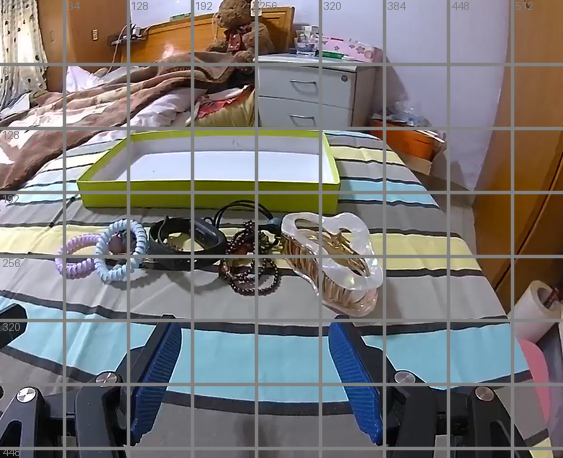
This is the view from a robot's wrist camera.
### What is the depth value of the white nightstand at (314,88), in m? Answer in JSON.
{"answer_m": 0.990}

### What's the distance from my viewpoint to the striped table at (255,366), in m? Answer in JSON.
{"answer_m": 0.156}

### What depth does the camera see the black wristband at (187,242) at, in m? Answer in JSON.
{"answer_m": 0.240}

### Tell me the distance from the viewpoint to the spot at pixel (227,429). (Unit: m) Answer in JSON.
{"answer_m": 0.123}

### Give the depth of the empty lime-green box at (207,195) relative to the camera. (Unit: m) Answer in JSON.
{"answer_m": 0.271}

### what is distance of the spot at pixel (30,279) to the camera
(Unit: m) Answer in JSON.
{"answer_m": 0.189}

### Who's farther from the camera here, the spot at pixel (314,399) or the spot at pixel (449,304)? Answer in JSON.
{"answer": "spot at pixel (449,304)"}

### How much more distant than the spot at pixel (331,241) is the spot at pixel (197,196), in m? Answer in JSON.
{"answer_m": 0.071}

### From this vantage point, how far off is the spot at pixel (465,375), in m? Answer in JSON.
{"answer_m": 0.146}

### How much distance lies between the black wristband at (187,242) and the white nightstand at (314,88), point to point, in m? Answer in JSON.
{"answer_m": 0.942}

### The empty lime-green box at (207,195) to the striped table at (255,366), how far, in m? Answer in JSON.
{"answer_m": 0.170}

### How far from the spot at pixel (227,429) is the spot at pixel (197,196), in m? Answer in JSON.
{"answer_m": 0.208}

